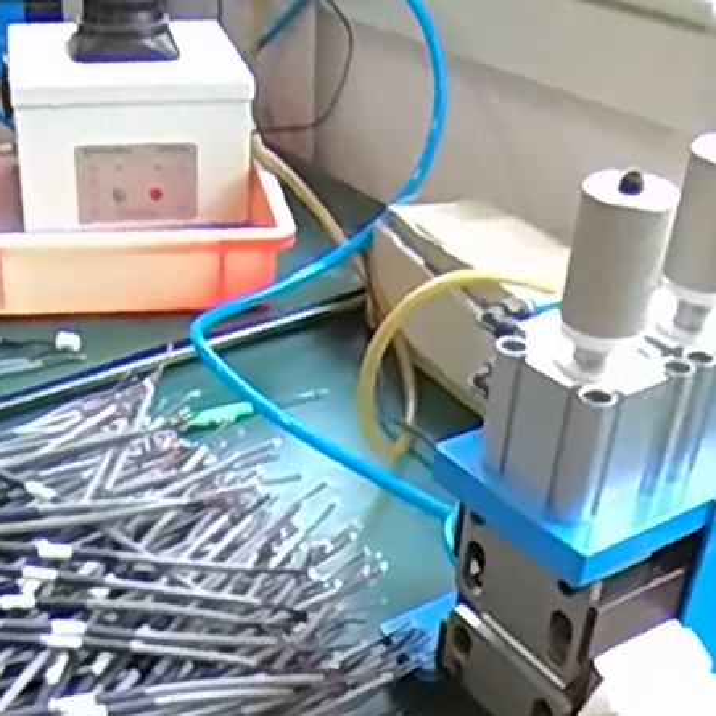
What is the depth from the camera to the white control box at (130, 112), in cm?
92.3
